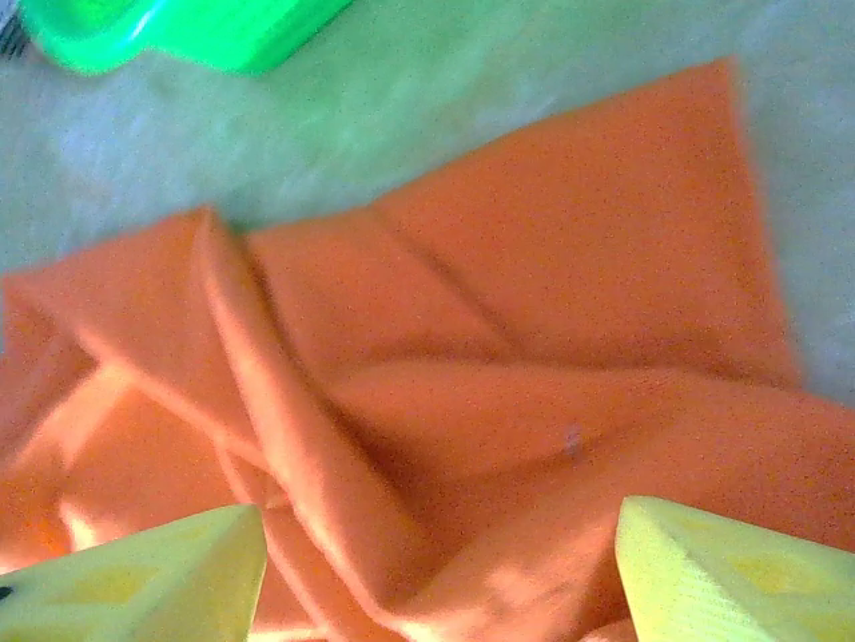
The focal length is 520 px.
If the end effector wanted to touch the basket at (162, 27), how should it shift along each of its own axes in centimeters?
Answer:
11.0 centimetres left, 9.3 centimetres up and 16.8 centimetres forward, relative to the hand.
